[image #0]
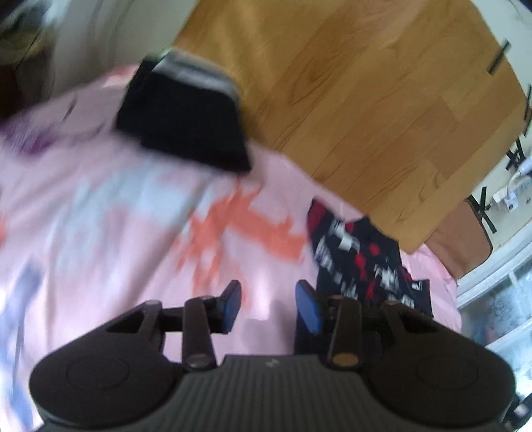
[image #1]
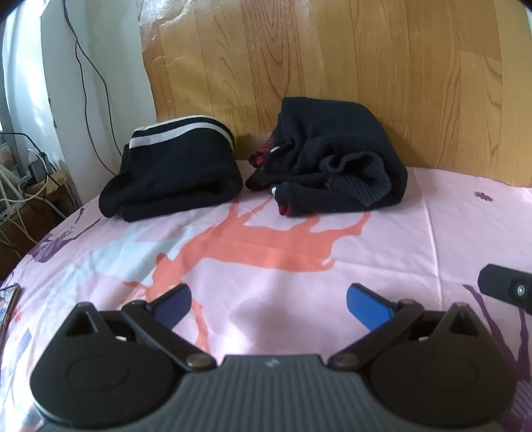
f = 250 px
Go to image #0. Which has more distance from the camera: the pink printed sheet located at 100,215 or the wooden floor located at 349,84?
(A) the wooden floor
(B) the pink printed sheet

(A)

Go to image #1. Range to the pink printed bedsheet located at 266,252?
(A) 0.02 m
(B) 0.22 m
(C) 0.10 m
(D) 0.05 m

(B)

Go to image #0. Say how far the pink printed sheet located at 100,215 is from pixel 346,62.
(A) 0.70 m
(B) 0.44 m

(B)

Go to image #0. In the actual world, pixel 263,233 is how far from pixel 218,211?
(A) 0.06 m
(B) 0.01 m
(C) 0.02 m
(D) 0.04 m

(A)

